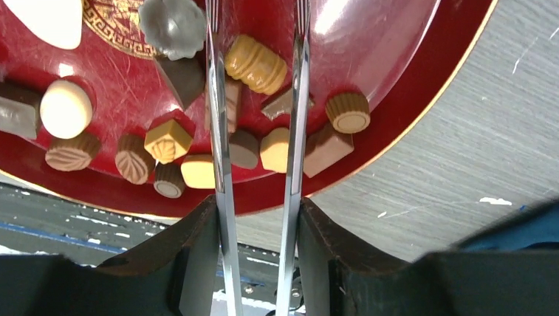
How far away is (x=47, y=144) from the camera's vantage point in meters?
0.207

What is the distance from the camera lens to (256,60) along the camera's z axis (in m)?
0.157

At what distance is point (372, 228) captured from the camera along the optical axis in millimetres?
294

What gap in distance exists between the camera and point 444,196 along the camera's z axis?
0.263m

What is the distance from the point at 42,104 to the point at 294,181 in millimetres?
155

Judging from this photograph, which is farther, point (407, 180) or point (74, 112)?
point (407, 180)

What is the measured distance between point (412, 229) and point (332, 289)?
0.256 meters

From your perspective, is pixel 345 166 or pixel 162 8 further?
pixel 345 166

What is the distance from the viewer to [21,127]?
17.7 centimetres

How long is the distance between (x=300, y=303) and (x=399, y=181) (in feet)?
0.743

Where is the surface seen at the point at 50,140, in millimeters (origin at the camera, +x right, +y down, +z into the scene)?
(-153, -12, 205)

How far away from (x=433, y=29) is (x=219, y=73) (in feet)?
0.370

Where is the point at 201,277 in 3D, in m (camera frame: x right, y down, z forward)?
(-0.024, 0.037, 0.097)

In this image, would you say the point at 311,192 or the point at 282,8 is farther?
the point at 311,192

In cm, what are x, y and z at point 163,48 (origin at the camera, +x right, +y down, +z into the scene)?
(-5.3, -5.0, 14.4)

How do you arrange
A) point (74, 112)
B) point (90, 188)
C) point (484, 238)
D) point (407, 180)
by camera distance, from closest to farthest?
point (74, 112), point (90, 188), point (407, 180), point (484, 238)

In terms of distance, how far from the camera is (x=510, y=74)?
18.6 cm

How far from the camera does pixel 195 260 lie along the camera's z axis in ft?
0.285

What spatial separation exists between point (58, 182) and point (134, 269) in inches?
7.63

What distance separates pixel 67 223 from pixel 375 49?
11.54 inches

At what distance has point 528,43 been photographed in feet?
0.571

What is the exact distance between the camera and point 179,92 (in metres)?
0.152

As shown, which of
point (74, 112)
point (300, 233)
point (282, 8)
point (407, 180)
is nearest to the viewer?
point (300, 233)
